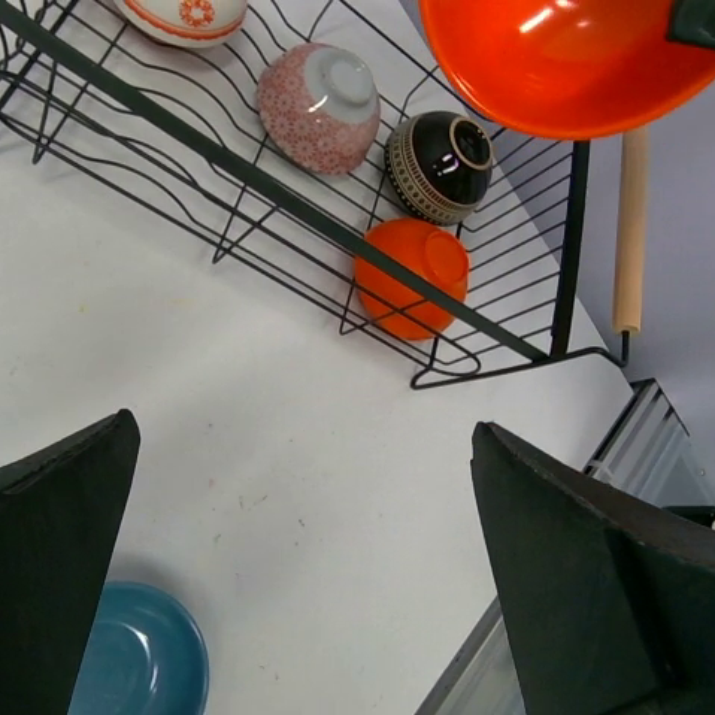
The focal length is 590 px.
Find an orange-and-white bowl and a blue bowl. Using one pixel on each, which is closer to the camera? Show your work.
Orange-and-white bowl: pixel (187, 23), depth ≈ 44.0 cm
Blue bowl: pixel (144, 667), depth ≈ 36.1 cm
Comparison: 36.1 < 44.0
Closer to the camera: blue bowl
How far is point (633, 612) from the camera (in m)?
0.070
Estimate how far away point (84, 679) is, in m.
0.344
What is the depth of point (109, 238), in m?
0.421
